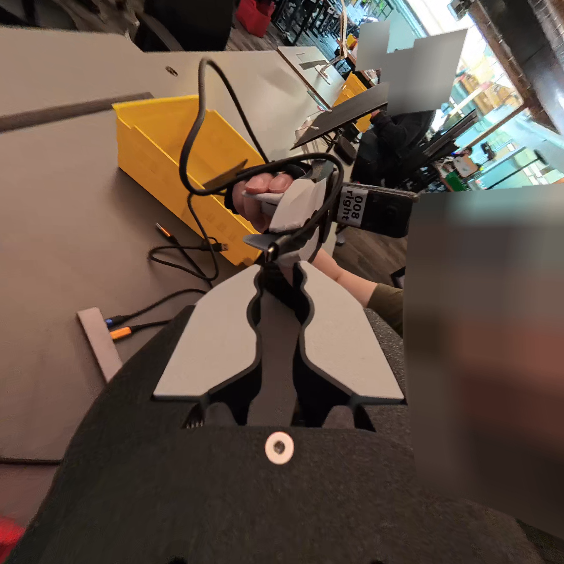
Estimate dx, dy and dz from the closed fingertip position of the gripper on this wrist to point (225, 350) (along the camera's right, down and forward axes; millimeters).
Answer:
(-17, 31, -69)

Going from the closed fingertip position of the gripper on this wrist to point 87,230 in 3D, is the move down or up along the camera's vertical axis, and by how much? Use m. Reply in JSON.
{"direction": "up", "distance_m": 0.064}

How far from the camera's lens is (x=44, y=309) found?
27.0 centimetres

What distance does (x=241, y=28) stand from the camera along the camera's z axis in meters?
3.404

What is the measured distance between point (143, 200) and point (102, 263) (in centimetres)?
14.4

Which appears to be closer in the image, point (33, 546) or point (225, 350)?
point (33, 546)

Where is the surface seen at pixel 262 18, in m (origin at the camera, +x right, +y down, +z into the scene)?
(-0.277, -3.786, 3.406)

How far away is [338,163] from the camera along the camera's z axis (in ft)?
0.693

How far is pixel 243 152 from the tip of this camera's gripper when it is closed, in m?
0.463

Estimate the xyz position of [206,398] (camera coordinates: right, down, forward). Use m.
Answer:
(-0.020, 0.031, 0.062)

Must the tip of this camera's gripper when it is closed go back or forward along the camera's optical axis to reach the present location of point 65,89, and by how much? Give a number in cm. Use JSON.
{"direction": "forward", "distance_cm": 27.2}

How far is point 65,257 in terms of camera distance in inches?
11.99

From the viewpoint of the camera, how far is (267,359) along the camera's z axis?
1.356 feet

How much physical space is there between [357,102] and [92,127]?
0.739m

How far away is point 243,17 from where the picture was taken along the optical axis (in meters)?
3.412

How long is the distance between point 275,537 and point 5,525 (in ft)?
1.024

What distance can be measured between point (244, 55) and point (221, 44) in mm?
290

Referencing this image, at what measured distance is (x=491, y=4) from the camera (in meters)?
3.865

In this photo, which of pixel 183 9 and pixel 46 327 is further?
pixel 183 9

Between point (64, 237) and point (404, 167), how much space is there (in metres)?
2.162

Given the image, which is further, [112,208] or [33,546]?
[112,208]

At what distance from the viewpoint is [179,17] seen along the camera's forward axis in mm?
1001

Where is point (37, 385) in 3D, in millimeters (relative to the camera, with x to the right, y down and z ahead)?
(-248, 105, 240)

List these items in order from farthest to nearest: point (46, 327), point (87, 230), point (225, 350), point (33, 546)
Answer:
point (87, 230), point (46, 327), point (225, 350), point (33, 546)

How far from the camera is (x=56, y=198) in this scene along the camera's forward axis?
12.95 inches

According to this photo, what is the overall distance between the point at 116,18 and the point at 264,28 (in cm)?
277.6

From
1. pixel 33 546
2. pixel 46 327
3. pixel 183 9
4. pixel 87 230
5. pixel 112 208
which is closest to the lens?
pixel 33 546
